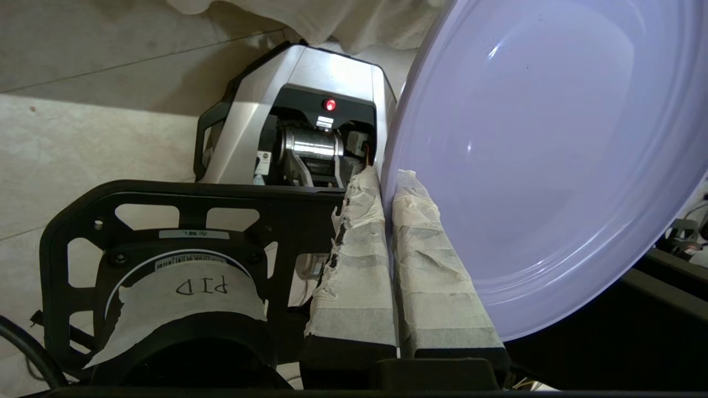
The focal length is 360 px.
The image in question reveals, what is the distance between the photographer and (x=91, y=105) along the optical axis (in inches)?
34.36

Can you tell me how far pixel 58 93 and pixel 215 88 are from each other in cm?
35.2

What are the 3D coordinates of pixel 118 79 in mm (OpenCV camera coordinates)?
(-586, -310, 880)

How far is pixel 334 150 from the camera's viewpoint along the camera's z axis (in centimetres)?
94.0

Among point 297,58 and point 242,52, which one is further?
point 242,52

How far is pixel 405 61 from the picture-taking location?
3.855ft

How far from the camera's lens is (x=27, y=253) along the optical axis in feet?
3.079

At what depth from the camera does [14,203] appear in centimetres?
88.2

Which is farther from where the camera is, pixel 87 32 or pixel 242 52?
pixel 242 52

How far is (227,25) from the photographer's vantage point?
0.933 meters

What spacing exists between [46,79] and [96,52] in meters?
0.124

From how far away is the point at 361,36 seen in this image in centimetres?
82.8

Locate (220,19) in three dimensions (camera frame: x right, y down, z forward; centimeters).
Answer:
(-34.7, -47.8, 92.0)

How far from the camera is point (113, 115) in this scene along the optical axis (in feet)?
2.962

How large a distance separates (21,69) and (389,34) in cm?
83.8

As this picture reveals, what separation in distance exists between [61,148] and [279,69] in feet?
1.925

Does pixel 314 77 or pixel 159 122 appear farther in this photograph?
pixel 159 122
